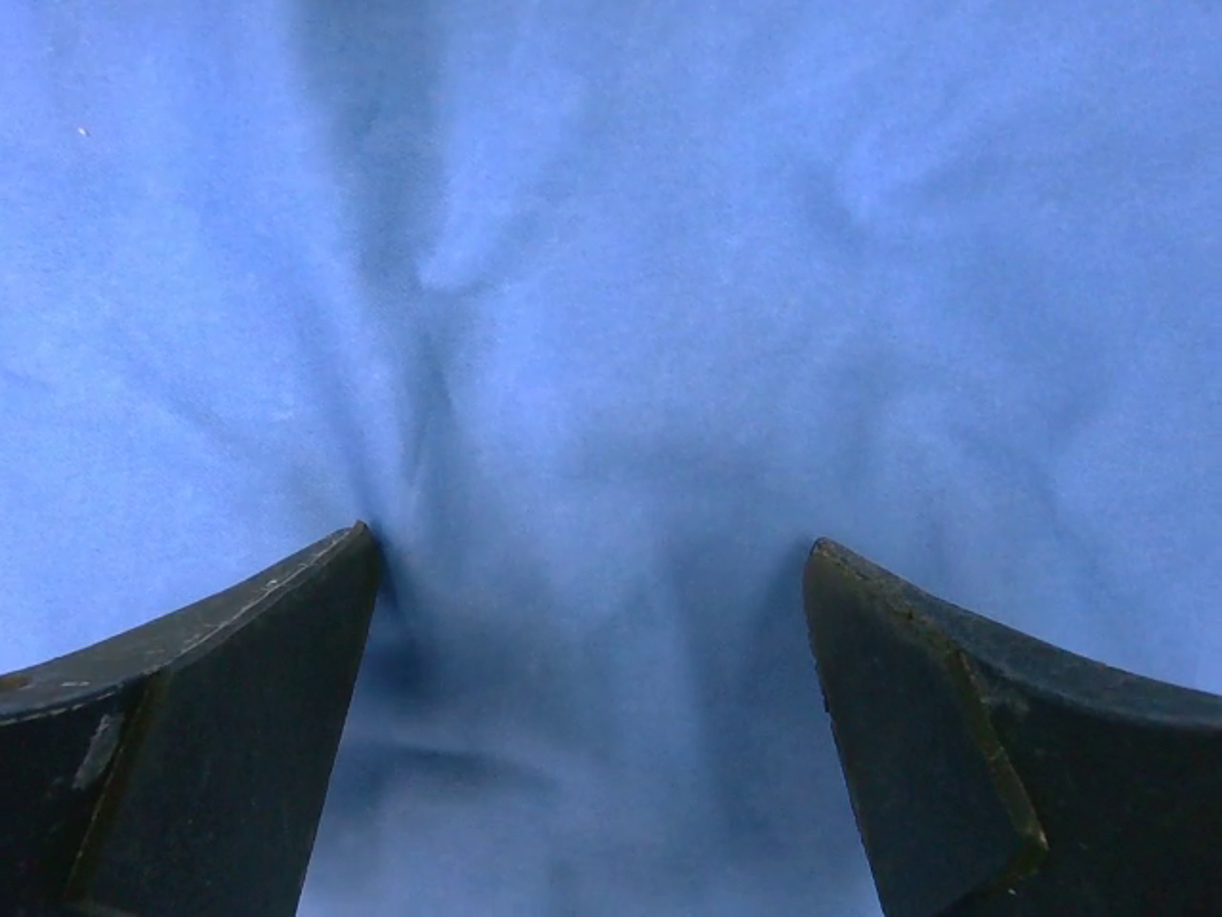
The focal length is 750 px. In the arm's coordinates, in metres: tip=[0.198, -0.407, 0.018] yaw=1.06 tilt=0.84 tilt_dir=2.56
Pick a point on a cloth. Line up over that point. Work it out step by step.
Cloth: at (613, 300)
Where the gripper would land: (588, 558)
Offset right in the image ≈ 0.005 m
Offset up in the image ≈ 0.051 m
Image right, in the arm's axes = (cos(yaw), sin(yaw)) = (cos(1.06), sin(1.06)) = (0.489, 0.872)
Image up, in the arm's axes = (-sin(yaw), cos(yaw)) = (-0.872, 0.489)
Move = offset right × image right + offset up × image up = 0.005 × (0.489, 0.872) + 0.051 × (-0.872, 0.489) = (-0.042, 0.029) m
Target = tip + move = (0.198, -0.407) + (-0.042, 0.029) = (0.156, -0.378) m
Distance to move = √((-0.042)² + 0.029²) = 0.051 m
Lined up to begin with (within 0.02 m)? 0.051 ≥ 0.02, so no
